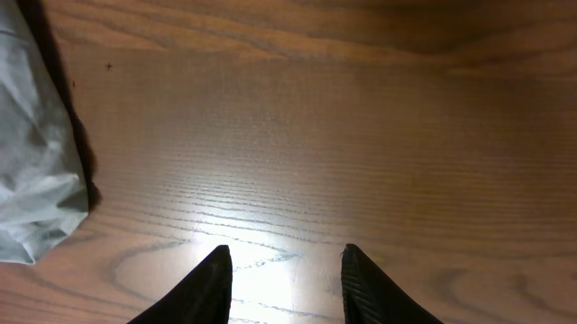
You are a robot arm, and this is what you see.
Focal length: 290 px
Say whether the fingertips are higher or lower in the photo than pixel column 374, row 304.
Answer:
higher
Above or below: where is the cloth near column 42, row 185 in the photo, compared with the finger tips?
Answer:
above
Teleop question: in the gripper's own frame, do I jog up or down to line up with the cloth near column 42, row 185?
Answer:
down
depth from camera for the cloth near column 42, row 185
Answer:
about 28.0 centimeters
